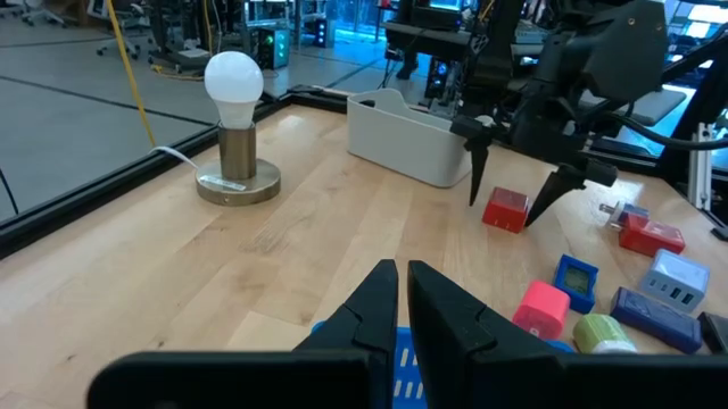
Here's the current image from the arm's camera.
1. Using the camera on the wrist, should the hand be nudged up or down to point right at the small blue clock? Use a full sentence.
In the camera picture, the vertical way to aim at the small blue clock is down.
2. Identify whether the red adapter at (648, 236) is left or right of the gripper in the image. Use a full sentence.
The red adapter at (648, 236) lies to the gripper's right.
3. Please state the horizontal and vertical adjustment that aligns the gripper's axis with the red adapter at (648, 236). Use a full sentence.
The in-plane displacement from the gripper axis to the red adapter at (648, 236) amounts to 31.7cm right and 12.1cm down.
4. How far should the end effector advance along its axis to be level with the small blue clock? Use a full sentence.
Counting only the direction the gripper points, the small blue clock is ahead of the jaw tips by 21.3cm.
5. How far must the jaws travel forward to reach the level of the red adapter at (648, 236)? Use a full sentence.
Ignoring sideways offset, the red adapter at (648, 236) is ahead of the fingertips along the approach axis by 29.2cm.
